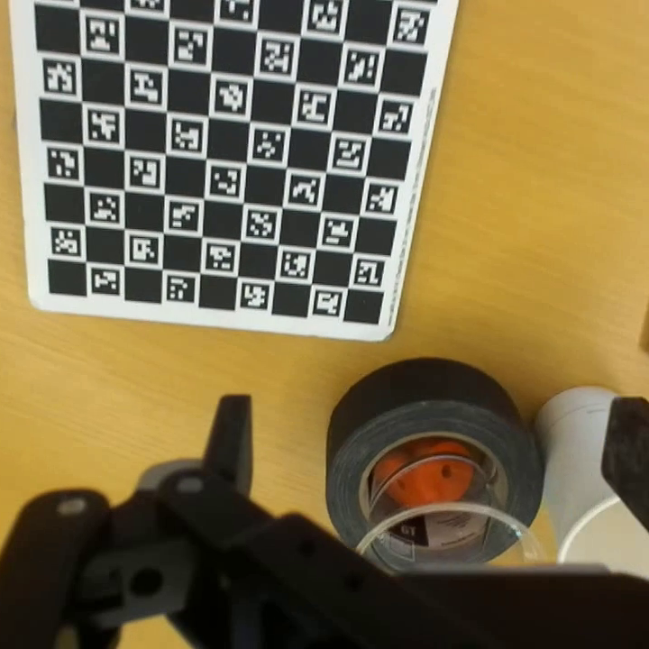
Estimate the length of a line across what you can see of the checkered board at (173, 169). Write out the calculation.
Physical span ≈ 20.0 cm
Endpoints: (21, 169), (424, 169)
Span in pixels = 424 - 21 = 403 px
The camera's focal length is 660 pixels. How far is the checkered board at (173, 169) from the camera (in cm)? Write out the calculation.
Distance = focal length · physical span / span in pixels = 660 · 20.0 / 403 = 32.8 cm
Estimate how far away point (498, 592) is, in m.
0.091
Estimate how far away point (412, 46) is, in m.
0.307
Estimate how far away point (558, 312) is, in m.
0.368
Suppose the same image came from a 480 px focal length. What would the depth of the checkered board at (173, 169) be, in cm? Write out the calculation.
Distance = focal length · physical span / span in pixels = 480 · 20.0 / 403 = 23.8 cm
